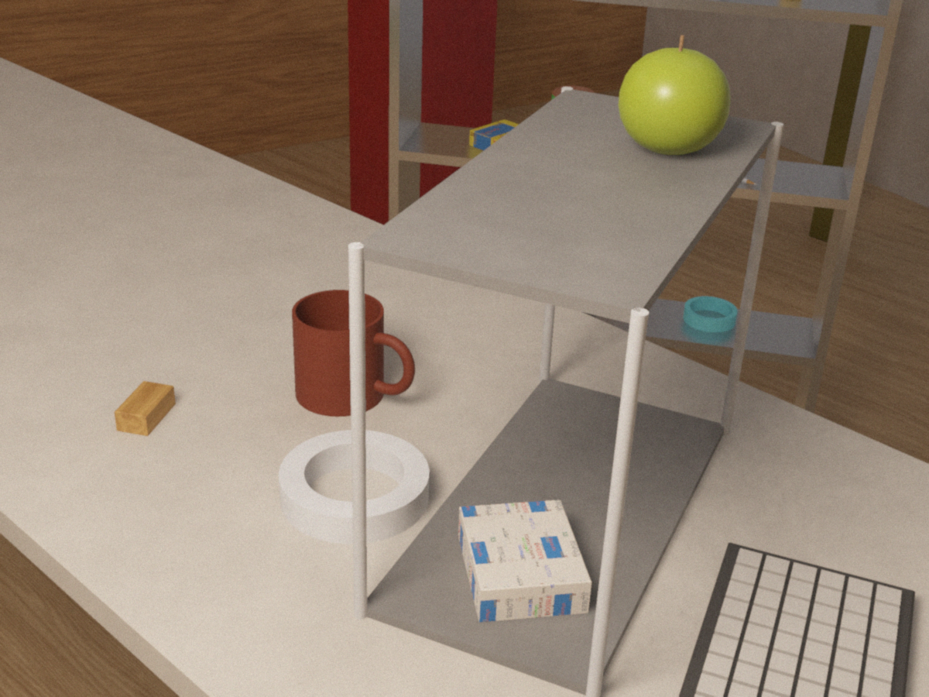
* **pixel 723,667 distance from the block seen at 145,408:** 0.51 metres
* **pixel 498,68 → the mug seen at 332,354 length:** 3.22 metres
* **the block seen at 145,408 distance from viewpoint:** 0.97 metres
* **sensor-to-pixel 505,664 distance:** 0.76 metres
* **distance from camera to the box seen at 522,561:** 0.79 metres
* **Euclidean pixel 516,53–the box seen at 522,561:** 3.46 metres
